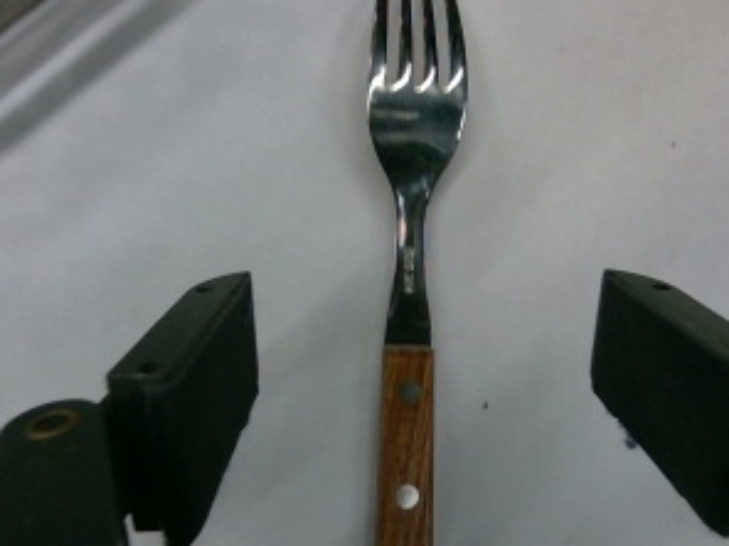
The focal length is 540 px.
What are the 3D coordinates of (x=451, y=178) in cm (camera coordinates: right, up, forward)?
(2.4, 2.6, 14.7)

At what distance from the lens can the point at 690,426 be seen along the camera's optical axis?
0.242ft

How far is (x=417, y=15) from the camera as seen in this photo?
0.477 feet

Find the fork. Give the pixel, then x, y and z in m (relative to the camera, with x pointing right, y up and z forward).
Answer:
(412, 279), at (0.013, -0.002, 0.142)

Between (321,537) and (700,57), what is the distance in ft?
0.568

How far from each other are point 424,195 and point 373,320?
3.7cm

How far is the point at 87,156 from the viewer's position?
14.4 cm

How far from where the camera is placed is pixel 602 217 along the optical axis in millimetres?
149

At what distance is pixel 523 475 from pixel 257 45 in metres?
0.140

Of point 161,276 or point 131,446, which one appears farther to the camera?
point 161,276

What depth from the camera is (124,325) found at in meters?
0.145

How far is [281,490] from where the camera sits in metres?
0.146

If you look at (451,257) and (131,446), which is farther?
(451,257)

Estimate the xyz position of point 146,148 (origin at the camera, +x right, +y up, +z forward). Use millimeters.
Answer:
(-58, 33, 145)

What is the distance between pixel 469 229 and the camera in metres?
0.147

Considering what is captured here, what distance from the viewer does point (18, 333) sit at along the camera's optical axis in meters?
0.144
